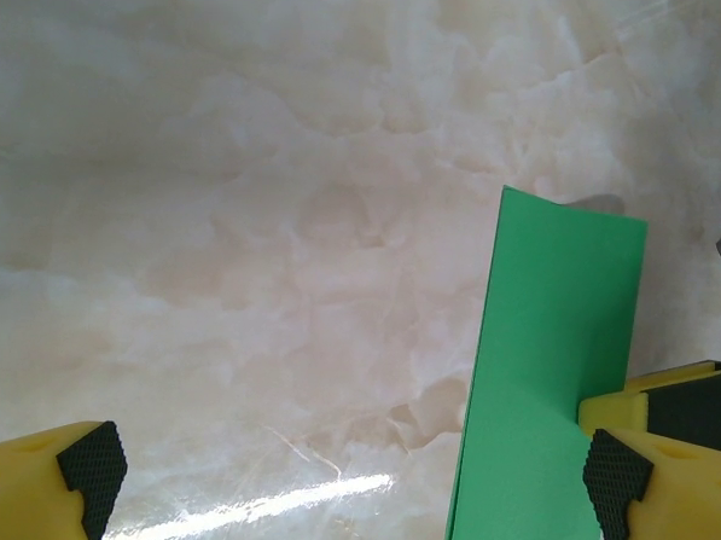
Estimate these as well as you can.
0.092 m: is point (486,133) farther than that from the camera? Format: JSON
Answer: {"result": true}
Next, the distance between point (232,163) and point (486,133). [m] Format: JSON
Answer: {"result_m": 0.111}
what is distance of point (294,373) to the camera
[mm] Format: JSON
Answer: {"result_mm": 167}
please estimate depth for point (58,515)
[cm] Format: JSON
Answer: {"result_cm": 7.5}
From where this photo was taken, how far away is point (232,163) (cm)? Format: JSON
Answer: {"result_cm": 15.2}
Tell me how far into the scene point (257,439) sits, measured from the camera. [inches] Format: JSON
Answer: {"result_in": 6.4}
